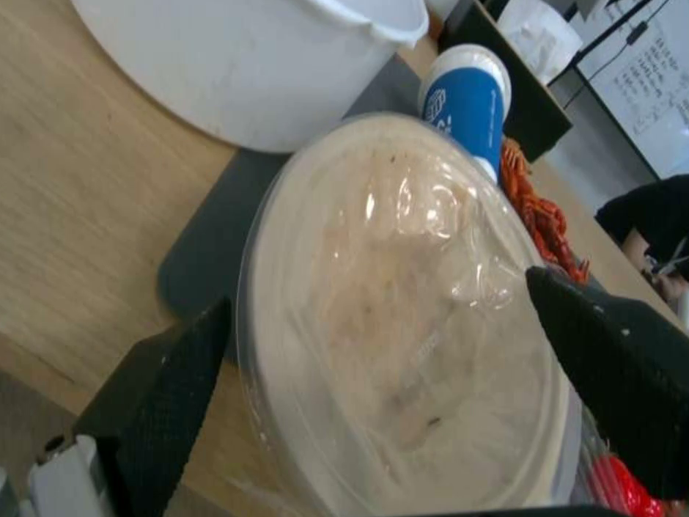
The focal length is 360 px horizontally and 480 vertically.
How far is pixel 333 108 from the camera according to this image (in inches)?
8.17

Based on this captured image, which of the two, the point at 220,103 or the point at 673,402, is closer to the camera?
the point at 673,402

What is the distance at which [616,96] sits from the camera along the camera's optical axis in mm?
2235

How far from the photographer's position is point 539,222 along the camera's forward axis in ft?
1.420

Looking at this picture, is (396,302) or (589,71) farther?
(589,71)

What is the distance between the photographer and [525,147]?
60.8 centimetres

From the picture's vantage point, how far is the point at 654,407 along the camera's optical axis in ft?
0.226

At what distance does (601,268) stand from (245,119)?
0.651 meters

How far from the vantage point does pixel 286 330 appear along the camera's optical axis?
0.102 metres

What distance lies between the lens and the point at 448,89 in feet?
1.053

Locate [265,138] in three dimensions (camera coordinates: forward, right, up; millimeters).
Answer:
(211, -47, 53)

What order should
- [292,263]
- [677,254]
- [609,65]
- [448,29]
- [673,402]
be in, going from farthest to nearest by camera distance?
[609,65] > [677,254] > [448,29] > [292,263] > [673,402]

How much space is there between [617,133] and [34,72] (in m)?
3.209

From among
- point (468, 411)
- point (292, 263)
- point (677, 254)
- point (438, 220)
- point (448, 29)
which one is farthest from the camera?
point (677, 254)

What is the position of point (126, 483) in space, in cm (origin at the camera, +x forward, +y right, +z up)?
(6.8, -4.2, -3.2)

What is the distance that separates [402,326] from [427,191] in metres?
0.064

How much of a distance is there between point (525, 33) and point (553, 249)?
300 millimetres

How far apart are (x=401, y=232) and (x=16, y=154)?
0.178 meters

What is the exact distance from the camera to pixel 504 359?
0.192 metres

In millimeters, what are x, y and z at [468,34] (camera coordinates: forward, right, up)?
(531, 184, 250)

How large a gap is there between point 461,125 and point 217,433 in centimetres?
25.6

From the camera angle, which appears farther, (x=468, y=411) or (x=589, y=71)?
(x=589, y=71)

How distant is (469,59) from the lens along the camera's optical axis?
32.5cm
